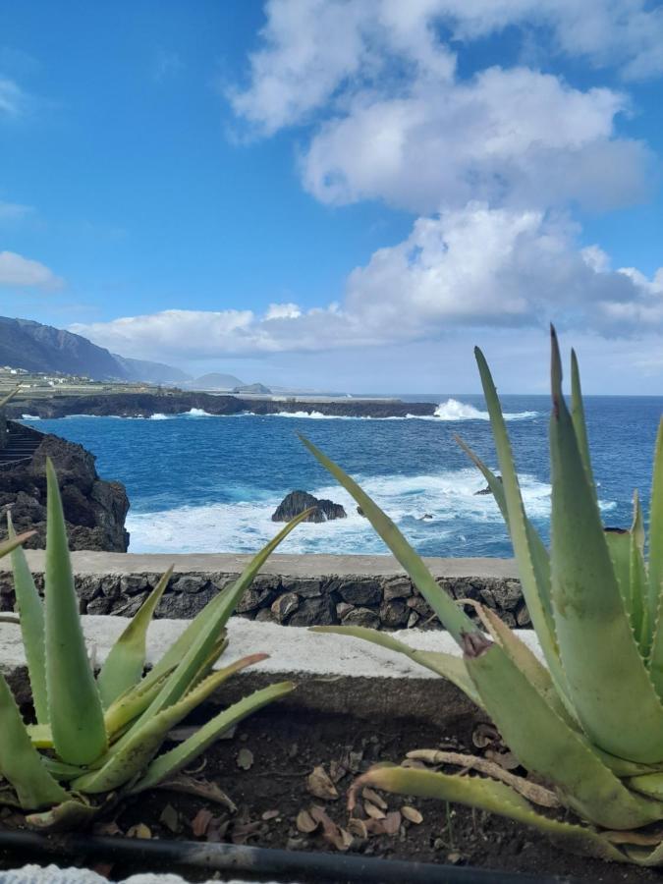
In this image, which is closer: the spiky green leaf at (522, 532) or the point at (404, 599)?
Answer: Looks like the spiky green leaf at (522, 532).
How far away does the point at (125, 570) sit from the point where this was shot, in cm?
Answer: Its depth is about 131.3 cm.
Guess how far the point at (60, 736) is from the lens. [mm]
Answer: I'd say 956 mm.
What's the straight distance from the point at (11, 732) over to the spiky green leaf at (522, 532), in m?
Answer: Best guess: 0.604 m.
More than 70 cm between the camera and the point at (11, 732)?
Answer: Yes
